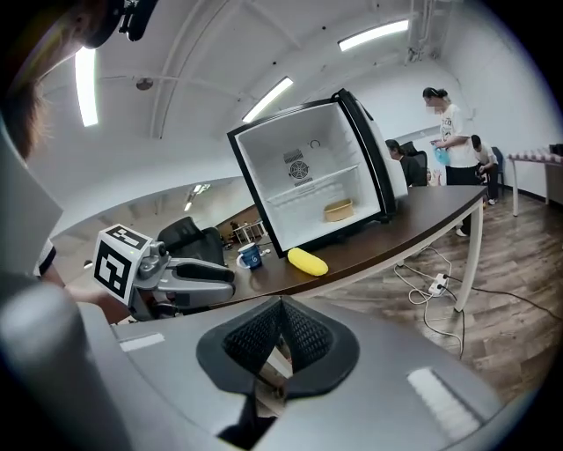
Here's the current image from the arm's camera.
**Which of these is closer to the viewer: pixel x=236, y=118 or the corn near x=308, y=261?**
corn near x=308, y=261

**How far off is the corn near x=308, y=261 from pixel x=230, y=211 (m)? No need to be exact.**
4.5

**Given pixel x=185, y=245 and pixel x=259, y=109, return the one farther from the camera.**
pixel x=259, y=109

